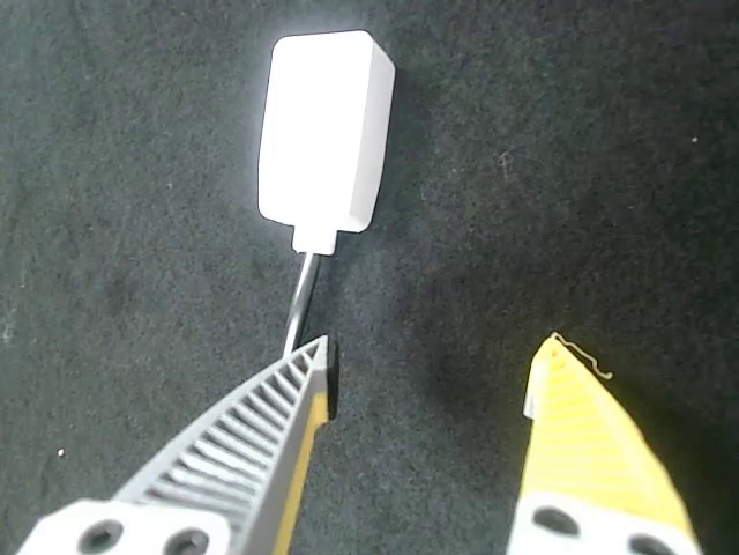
The picture puts the white corded block located at <329, 91> at a depth of 13.6cm.
From one end to the other, the white corded block located at <329, 91> is roughly 5.8cm.
From the image, the width of the white corded block located at <329, 91> is estimated at 3.4cm.
